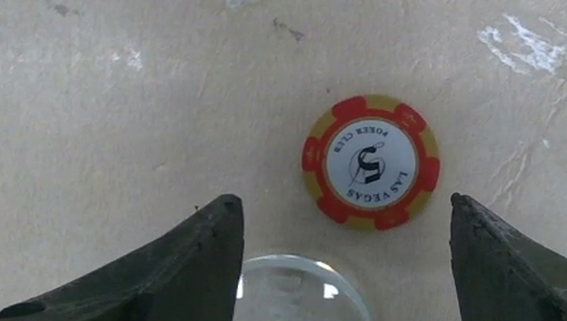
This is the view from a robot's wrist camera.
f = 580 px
camera depth of the red-and-yellow poker chip at pixel [372, 163]: 17 centimeters
front-most of the spot at [253, 143], the spot at [134, 303]: the spot at [134, 303]
the red-and-yellow poker chip at pixel [372, 163] to the spot at [288, 198] dist: 3 centimeters
the spot at [148, 201] depth from viewpoint: 18 centimeters
the spot at [288, 198] z-depth: 17 centimeters
the spot at [131, 12] observed depth: 17 centimeters
